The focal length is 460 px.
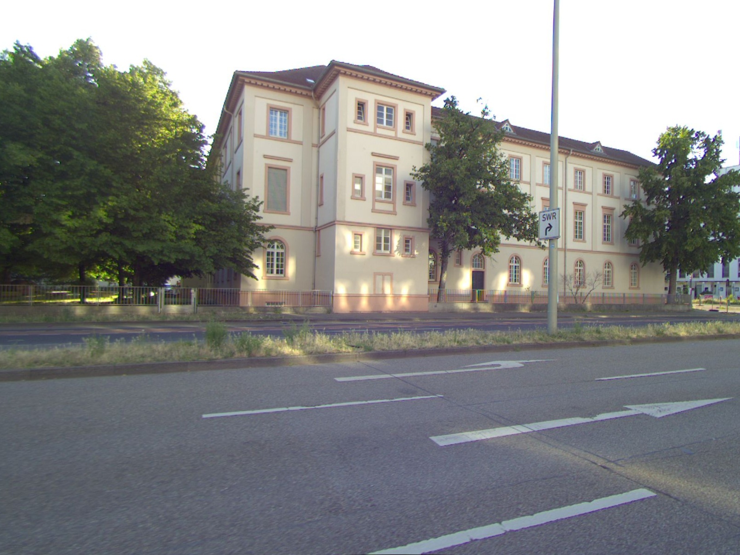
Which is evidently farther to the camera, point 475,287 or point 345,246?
point 475,287

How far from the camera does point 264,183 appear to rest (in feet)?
89.0

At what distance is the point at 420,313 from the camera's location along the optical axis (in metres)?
23.8

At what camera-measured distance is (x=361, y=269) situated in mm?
25372

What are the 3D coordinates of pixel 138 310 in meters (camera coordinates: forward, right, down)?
(21.67, -10.59, 1.43)

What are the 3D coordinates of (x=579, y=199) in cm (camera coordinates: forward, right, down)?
(3812, 1804, -650)

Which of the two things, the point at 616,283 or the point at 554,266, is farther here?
the point at 616,283

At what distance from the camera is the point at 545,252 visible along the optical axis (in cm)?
3631

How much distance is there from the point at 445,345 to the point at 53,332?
35.6ft

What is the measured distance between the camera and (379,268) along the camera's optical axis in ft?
84.6

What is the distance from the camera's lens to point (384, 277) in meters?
25.9

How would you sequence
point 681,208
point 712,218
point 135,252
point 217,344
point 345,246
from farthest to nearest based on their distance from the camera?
point 681,208 > point 712,218 > point 345,246 > point 135,252 > point 217,344

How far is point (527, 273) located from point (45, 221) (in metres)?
30.4

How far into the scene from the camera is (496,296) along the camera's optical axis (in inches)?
1347

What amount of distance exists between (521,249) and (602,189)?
1122 cm

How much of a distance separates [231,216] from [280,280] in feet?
17.7

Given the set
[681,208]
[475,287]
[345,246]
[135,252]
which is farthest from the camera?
[681,208]

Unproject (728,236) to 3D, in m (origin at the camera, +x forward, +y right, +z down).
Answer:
(36.34, 30.17, -3.31)

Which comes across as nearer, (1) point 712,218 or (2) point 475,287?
(2) point 475,287

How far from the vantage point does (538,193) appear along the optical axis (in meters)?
36.2

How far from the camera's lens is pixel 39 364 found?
6874mm

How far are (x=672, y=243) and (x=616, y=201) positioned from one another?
250 inches

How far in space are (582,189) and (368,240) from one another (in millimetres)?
22974
